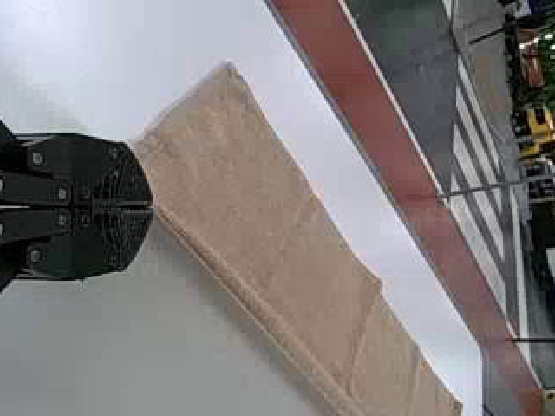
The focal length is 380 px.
**Does point (221, 92) lie farther from the camera than point (101, 108)?**
Yes.

**Is point (351, 117) more than 1 metre from where the picture was taken?**
Yes.

**So is point (470, 207) further from the camera than 9 metres, would you say?**
No.

**Can you measure point (366, 115) to point (247, 328) in meters? No need to be exact. Leave out the unit.**
2.5

**What's the distance from my viewpoint to point (319, 61) in meters? No need to be exact. Leave out the unit.**
2.3

